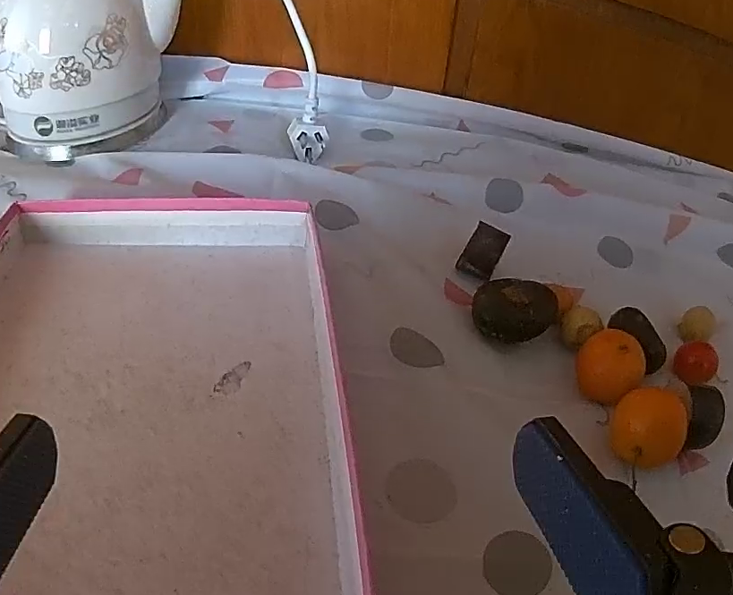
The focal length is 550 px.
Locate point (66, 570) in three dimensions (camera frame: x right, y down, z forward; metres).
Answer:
(-0.104, 0.102, 0.160)

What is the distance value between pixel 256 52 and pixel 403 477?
1.472ft

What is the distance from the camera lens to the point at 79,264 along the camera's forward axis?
0.288 meters

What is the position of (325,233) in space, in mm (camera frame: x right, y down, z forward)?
(-25, -39, 341)

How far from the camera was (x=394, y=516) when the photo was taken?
208mm

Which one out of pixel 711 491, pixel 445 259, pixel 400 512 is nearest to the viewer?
pixel 400 512

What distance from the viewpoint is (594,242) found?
0.401 metres

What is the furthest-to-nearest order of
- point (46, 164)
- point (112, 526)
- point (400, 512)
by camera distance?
point (46, 164) > point (400, 512) > point (112, 526)

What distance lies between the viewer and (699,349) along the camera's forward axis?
297mm

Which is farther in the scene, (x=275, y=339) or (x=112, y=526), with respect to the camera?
(x=275, y=339)

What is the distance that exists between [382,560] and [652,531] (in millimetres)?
139

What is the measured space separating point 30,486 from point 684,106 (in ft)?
2.104

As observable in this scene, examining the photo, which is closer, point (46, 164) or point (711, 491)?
point (711, 491)

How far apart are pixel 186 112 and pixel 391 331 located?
1.051 feet

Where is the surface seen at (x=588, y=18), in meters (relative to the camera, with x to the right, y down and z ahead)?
(0.231, -0.268, 0.465)

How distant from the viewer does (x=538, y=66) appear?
0.502 meters

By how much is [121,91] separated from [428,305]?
29.3cm

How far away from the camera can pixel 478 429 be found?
248 mm

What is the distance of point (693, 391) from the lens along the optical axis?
245mm

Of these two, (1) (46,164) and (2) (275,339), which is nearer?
(2) (275,339)

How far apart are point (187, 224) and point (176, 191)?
0.192 ft

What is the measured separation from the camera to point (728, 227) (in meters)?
0.418

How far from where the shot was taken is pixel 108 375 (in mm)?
234
